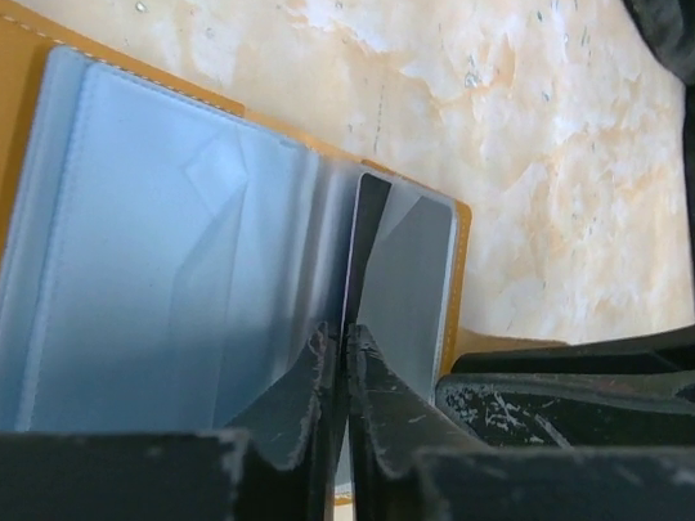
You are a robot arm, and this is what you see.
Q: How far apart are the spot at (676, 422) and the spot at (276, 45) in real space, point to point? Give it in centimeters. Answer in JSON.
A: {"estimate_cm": 14.2}
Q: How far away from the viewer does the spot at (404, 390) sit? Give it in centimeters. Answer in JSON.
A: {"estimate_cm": 9.7}
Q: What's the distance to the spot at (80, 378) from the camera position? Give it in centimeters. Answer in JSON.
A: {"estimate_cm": 11.3}
